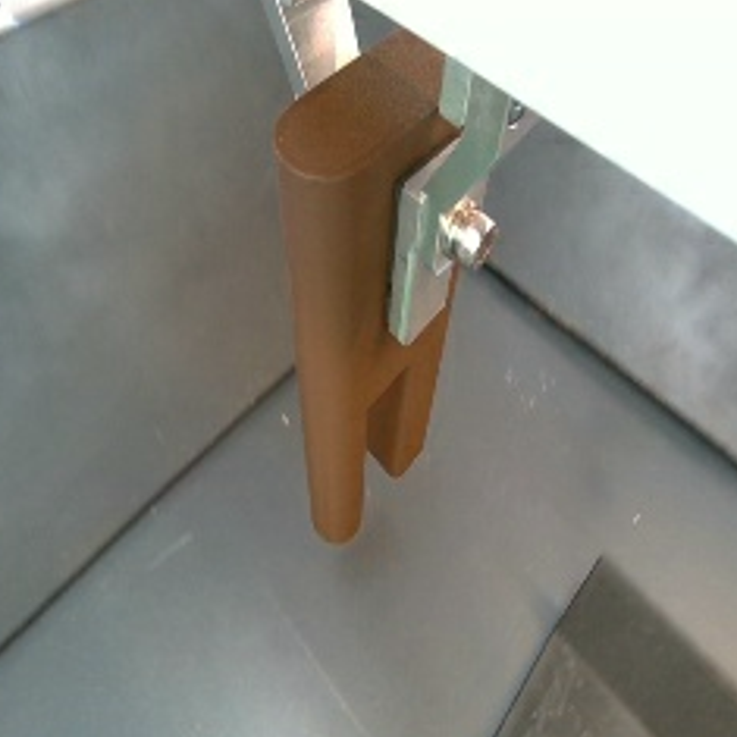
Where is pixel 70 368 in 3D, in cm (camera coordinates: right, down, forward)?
(-17.2, 0.0, 27.4)

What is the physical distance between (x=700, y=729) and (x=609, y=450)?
0.422 feet

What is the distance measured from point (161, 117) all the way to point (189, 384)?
0.411 ft

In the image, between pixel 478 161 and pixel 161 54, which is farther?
pixel 161 54

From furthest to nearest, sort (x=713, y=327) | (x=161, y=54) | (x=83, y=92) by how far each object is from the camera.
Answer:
(x=713, y=327), (x=161, y=54), (x=83, y=92)

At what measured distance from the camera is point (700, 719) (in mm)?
237

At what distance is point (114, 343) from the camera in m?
0.29

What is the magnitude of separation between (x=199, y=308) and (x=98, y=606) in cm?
14.7

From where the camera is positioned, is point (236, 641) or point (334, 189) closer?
point (334, 189)

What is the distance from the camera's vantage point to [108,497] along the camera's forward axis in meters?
0.29

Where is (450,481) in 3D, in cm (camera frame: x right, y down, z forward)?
(5.2, 5.5, 32.0)

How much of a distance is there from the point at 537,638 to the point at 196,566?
20.0 centimetres

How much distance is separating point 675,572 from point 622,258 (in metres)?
0.16

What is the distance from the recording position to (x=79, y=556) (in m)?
0.28

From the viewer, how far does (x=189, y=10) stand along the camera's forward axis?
0.996ft

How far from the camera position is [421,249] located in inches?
5.19

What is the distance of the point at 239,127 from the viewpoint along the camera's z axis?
323mm

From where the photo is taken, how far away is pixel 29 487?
10.39 inches

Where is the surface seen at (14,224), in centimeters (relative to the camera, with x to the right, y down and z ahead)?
(-19.3, -5.9, 25.7)

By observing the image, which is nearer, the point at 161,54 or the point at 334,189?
the point at 334,189

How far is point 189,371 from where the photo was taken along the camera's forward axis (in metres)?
0.31

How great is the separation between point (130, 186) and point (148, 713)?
22.5 cm

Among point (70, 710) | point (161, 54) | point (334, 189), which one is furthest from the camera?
point (161, 54)
